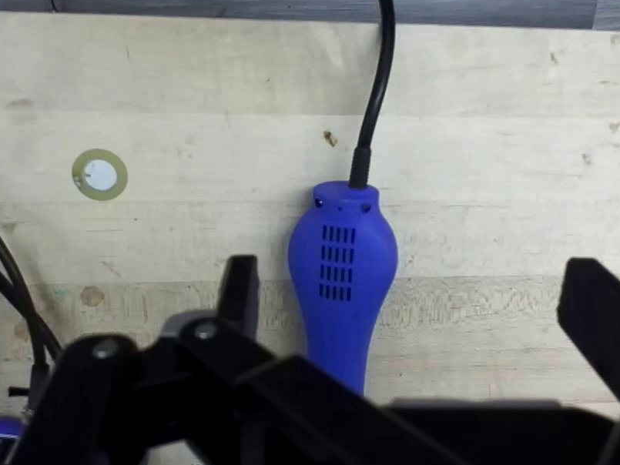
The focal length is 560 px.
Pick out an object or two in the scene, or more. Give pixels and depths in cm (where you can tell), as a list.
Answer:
- handle (340,264): 27.5 cm
- black cord (383,56)

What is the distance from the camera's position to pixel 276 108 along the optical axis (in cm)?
28.3

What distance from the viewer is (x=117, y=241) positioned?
0.977 ft

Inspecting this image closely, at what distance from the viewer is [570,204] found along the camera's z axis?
1.048 ft

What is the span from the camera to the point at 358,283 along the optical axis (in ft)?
0.91

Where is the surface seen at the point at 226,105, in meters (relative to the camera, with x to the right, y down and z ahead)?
(-0.042, -0.063, 0.280)

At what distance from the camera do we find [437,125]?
11.63 inches

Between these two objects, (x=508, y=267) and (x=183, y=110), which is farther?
(x=508, y=267)

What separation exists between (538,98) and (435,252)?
99 mm

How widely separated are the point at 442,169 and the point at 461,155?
0.041 ft

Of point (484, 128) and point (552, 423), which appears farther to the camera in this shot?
point (484, 128)

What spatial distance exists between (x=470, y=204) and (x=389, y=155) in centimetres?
5.5

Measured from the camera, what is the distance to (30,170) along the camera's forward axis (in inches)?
11.03

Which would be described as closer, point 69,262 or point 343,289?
point 343,289

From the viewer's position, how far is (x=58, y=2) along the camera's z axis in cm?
114.6

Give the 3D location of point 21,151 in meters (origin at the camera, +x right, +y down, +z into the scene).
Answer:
(-0.142, -0.040, 0.276)

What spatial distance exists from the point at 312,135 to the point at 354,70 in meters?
0.04

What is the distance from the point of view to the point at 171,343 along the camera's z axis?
11.7 centimetres
